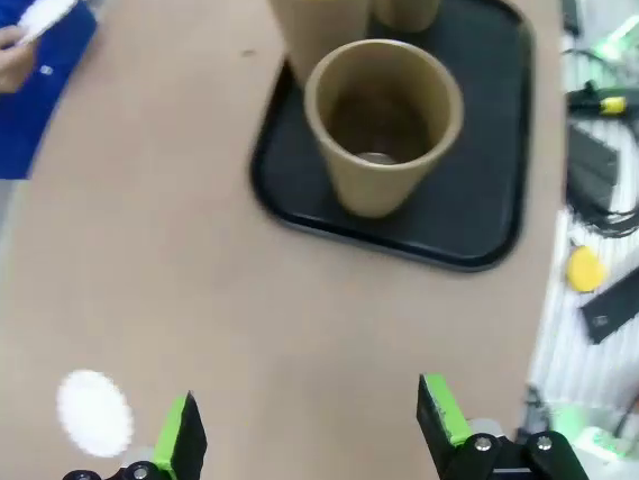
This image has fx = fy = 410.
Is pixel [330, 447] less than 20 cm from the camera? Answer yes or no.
no

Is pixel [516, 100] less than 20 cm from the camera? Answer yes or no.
no

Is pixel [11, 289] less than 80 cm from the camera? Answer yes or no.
yes

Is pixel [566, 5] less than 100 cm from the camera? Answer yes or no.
yes

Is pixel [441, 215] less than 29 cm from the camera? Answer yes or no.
no

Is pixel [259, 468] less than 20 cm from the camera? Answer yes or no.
no

